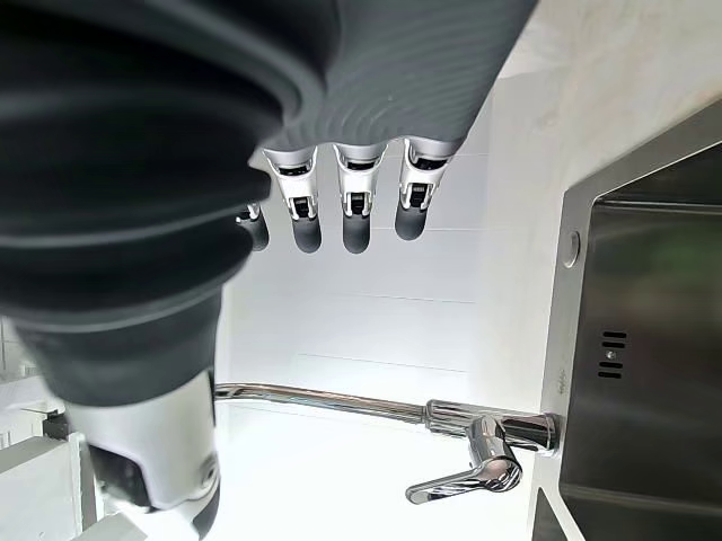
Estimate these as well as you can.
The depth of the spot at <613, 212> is 34 cm.
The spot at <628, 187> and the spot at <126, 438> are 39 cm apart.
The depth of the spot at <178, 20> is 4 cm.
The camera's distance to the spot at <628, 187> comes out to 30 cm.
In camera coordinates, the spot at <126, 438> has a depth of 6 cm.
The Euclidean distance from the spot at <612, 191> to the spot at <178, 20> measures 38 cm.
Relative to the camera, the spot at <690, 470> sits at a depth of 34 cm.
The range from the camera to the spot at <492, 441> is 37 cm.
